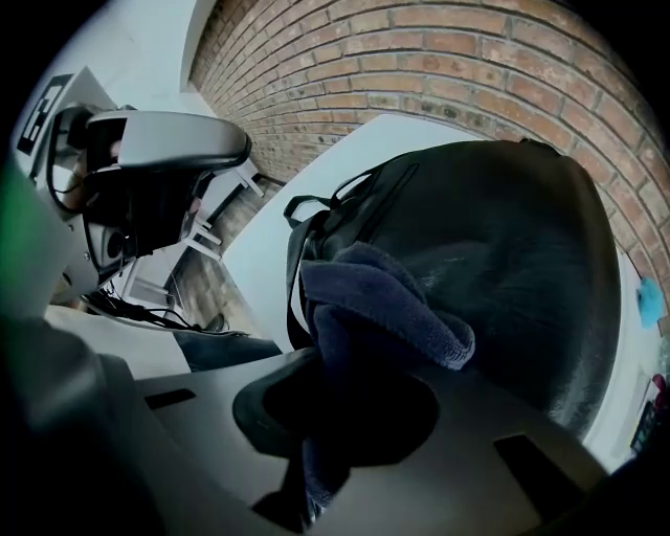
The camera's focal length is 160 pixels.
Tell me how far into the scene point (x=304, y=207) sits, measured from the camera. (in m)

0.268 meters

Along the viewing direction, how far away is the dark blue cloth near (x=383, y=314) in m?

0.094 meters

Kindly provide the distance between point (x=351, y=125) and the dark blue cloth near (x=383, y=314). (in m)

0.688 meters

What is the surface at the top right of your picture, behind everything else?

It is a brick wall.

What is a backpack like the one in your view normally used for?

It is used for carrying belongings on a person's back.

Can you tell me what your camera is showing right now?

I see a dark blue cloth at my gripper in front of a black bag on a white table, with a brick wall behind and some grey and black equipment to the left.

